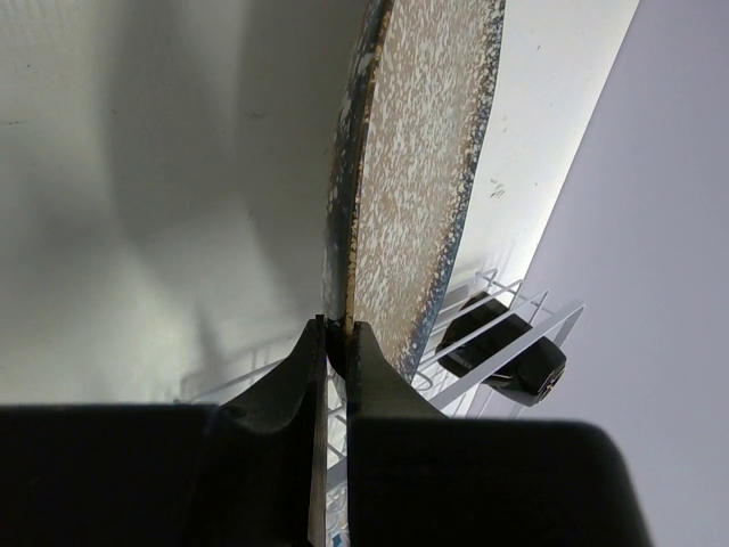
nearer of the spot at (x=404, y=337) and the spot at (x=79, y=241): the spot at (x=79, y=241)
the spot at (x=553, y=241) camera distance: 61.4 centimeters
the grey speckled plate near (x=427, y=171) observed depth: 20.6 centimeters
the spot at (x=67, y=212) depth: 17.6 centimeters
